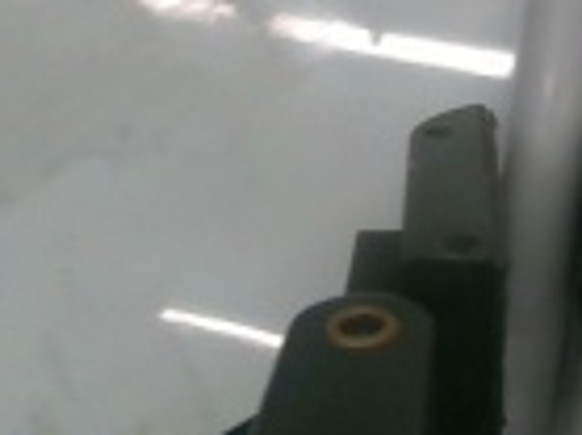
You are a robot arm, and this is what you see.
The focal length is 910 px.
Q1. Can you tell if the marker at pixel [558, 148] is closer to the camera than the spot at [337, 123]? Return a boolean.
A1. true

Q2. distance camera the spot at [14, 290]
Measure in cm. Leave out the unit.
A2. 14

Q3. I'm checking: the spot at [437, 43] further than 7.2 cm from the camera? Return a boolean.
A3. true

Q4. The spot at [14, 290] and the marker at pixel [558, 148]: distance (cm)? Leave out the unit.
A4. 9

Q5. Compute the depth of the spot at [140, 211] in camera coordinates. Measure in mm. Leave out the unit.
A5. 132

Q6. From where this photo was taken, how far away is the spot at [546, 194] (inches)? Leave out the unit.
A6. 3

